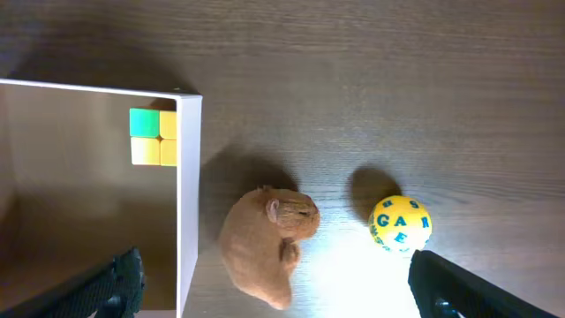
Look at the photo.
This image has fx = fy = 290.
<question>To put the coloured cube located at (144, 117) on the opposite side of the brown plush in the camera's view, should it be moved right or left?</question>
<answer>right</answer>
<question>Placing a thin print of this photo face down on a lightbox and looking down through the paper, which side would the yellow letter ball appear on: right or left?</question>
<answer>left</answer>
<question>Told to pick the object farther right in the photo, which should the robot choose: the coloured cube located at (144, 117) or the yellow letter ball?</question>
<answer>the yellow letter ball</answer>
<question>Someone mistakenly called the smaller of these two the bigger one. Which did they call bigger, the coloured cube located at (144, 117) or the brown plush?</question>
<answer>the coloured cube</answer>
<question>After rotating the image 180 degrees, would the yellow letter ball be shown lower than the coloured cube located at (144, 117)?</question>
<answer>no</answer>
